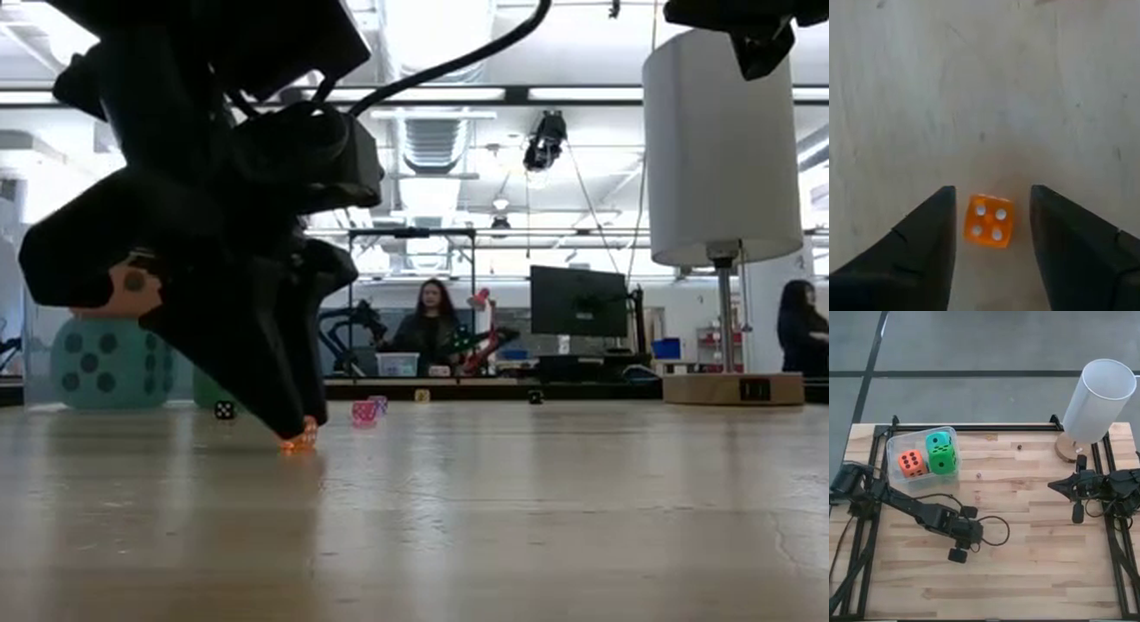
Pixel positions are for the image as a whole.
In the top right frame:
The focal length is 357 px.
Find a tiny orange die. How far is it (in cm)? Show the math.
Position in the image: (990, 222)
Edges: (985, 246), (993, 196)
Apparent size = sqrt((993 - 985)^2 + (246 - 196)^2) = 51 px
Real size: about 1.6 cm
Distance from the camera = focal length * real size / apparent size = 357 * 1.6 / 51 = 11.2 cm
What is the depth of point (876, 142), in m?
0.121
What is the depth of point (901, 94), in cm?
12.2
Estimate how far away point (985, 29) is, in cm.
12.3
